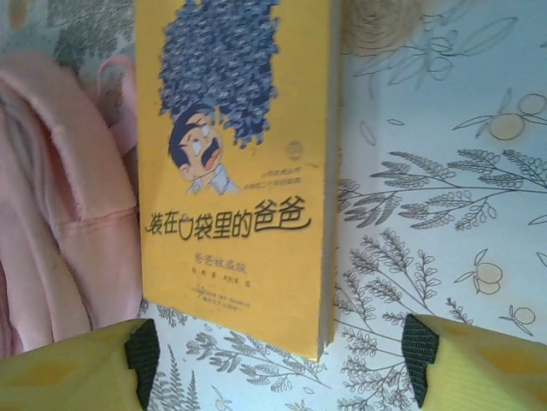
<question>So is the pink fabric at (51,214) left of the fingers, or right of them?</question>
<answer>Left, no doubt.</answer>
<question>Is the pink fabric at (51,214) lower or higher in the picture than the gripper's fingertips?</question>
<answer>In the picture, the pink fabric at (51,214) appears higher than the gripper's fingertips.</answer>
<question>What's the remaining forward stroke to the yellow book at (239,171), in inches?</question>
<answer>It's 4.1 inches.</answer>
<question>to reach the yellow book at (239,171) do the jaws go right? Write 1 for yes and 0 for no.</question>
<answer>0</answer>
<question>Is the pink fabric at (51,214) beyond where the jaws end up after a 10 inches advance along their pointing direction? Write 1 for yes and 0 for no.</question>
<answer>0</answer>
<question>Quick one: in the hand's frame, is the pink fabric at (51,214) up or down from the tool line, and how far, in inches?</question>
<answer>The gripper should go 0.8 inches down.</answer>
